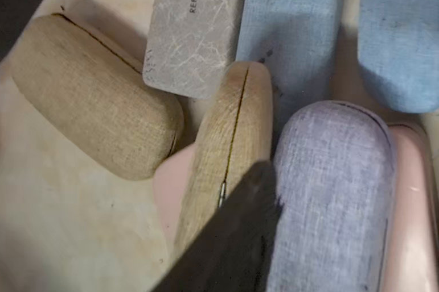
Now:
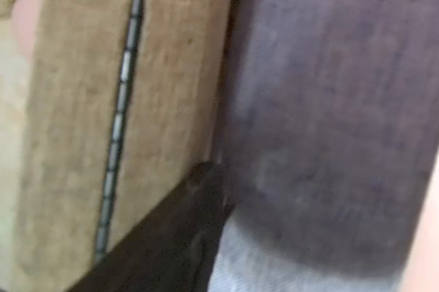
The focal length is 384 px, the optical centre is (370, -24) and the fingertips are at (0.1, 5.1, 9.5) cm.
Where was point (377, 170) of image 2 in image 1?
[337, 283]
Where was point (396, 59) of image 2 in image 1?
[343, 216]
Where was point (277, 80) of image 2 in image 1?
[285, 230]
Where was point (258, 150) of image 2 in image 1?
[275, 273]
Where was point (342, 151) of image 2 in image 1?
[318, 272]
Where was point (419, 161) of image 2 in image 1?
[360, 277]
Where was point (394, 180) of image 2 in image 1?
[346, 290]
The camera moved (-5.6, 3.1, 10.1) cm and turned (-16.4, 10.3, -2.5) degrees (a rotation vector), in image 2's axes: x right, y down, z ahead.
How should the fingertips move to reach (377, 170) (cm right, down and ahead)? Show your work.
In image 1: (337, 283)
Lens distortion: small
Without the rotation = (337, 283) rotated by (16.4, -10.3, 2.5) degrees = (267, 136)
Shift in x = 267 - 377 = -110 px
Pixels from centre = 267 - 370 = -103 px
Depth = (focal length × move right - pixels from centre × move ahead) / shift = (384 × (-5.6) - (-103) × 10.1) / (-110) = (-2150.4 - (-1040.3)) / (-110) = -1110.1 / (-110) = 10.1 cm
Right of the camera ≈ 0.2 cm
Down from the camera ≈ 4.8 cm
Offset = (right, down, depth) - fingertips = (0.2, 4.8, 10.1) - (0.1, 5.1, 9.5) = (0.1, -0.3, 0.6) cm
Would closing now pinch that exact spot? maybe
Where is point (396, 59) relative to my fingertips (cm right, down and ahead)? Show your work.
In image 1: (343, 216)
Lens distortion: small
Without the rotation = (343, 216) rotated by (16.4, -10.3, 2.5) degrees = (272, 85)
Shift in x = 272 - 396 = -124 px
Pixels from centre = 272 - 370 = -98 px
Depth = (focal length × move right - pixels from centre × move ahead) / shift = (384 × (-5.6) - (-98) × 10.1) / (-124) = (-2150.4 - (-989.8)) / (-124) = -1160.6 / (-124) = 9.4 cm
Right of the camera = (x - centre x) × depth / focal length = (396 - 370) × 9.4 / 384 = 0.6 cm
Down from the camera = (y - centre y) × depth / focal length = (59 - (-24)) × 9.4 / 384 = 2.0 cm
Offset = (right, down, depth) - fingertips = (0.6, 2.0, 9.4) - (0.1, 5.1, 9.5) = (0.5, -3.1, -0.1) cm
Would closing now pinch that exact spot? no
